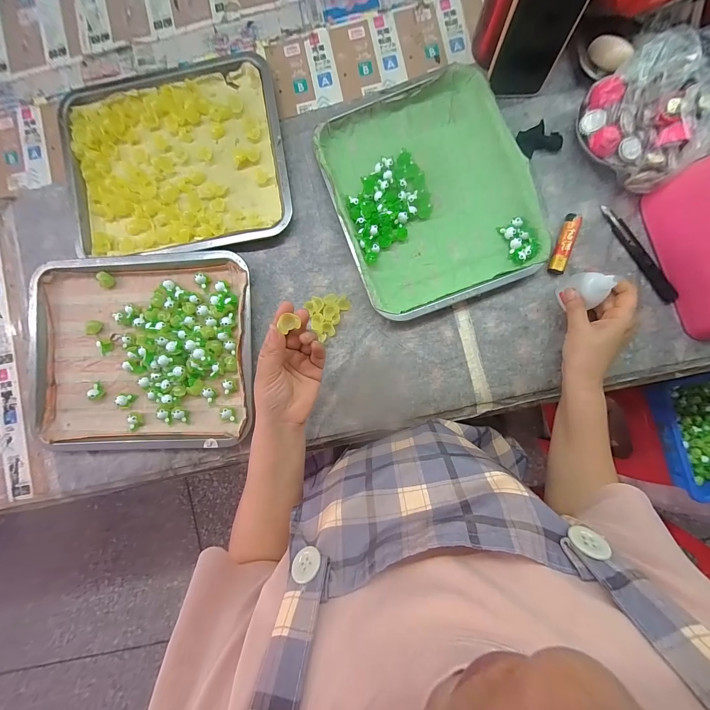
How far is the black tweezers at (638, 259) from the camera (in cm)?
39.7
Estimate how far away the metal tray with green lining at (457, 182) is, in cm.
40.8
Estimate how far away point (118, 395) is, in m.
0.41
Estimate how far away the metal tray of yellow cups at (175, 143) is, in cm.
43.1
